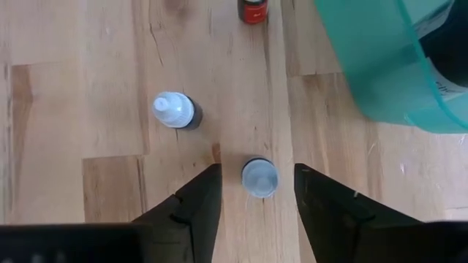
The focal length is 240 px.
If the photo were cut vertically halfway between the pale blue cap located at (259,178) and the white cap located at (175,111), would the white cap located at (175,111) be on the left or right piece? left
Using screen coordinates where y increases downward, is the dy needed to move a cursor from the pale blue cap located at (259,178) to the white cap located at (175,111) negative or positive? negative
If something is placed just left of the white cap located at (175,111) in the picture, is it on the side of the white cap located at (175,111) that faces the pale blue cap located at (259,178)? no
